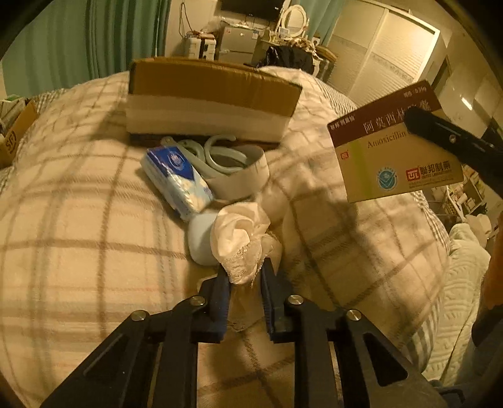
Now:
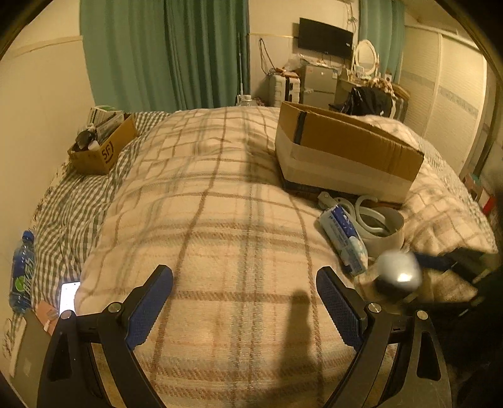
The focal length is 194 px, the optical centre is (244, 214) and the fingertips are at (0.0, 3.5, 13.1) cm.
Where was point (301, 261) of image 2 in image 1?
[98, 206]
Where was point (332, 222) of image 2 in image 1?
[149, 163]
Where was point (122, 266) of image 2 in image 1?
out of view
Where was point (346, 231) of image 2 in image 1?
[165, 170]
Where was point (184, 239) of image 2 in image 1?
[19, 202]
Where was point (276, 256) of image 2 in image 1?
[75, 204]
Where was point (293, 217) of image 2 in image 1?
[112, 165]
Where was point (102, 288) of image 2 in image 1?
out of view
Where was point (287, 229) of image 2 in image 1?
[94, 177]
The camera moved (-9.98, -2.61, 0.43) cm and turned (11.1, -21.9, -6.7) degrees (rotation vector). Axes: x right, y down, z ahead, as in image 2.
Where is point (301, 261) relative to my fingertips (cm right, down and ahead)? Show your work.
Same point in image 1: (98, 206)
Lens distortion: too large to triangulate
Depth ≈ 14.0 cm
Right of the camera ≈ 4.4 cm
Down from the camera ≈ 3.5 cm
From the fingertips = (right, down, depth) - fingertips = (4.4, 3.5, 14.0) - (0.0, 3.5, 13.1) = (4.4, 0.0, 0.9) cm
Would the fingertips close on that exact spot? maybe
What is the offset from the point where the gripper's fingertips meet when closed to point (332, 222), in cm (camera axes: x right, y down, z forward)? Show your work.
Same point in image 1: (149, 163)
Lens distortion: too large to triangulate
Depth ≈ 17.2 cm
Right of the camera ≈ 8.5 cm
Down from the camera ≈ 0.8 cm
From the fingertips = (right, down, depth) - fingertips = (8.5, 0.8, 17.2) - (0.0, 3.5, 13.1) = (8.5, -2.7, 4.1) cm
Would the fingertips close on that exact spot? no
